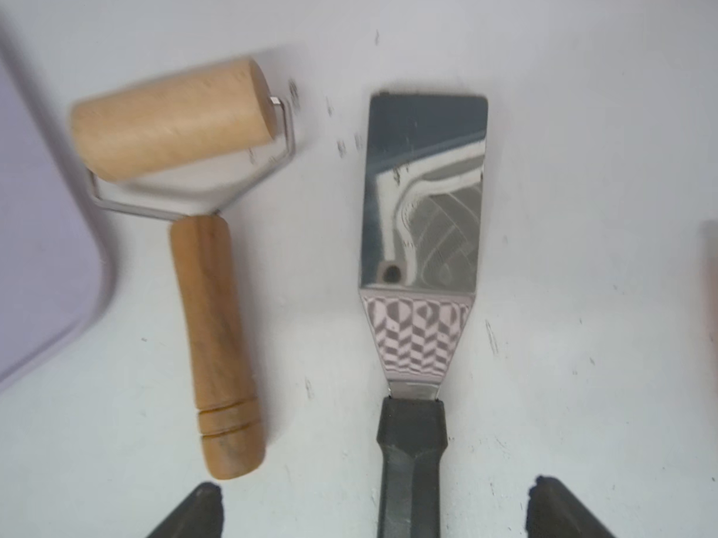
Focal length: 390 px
fingers-to-black-handled metal spatula seen at (424, 193) vertical offset, gripper frame ... up 3 cm
side shift to align with the black-handled metal spatula seen at (424, 193) ... right 4 cm
distance from fingertips to the wooden roller seen at (212, 326) ... 12 cm
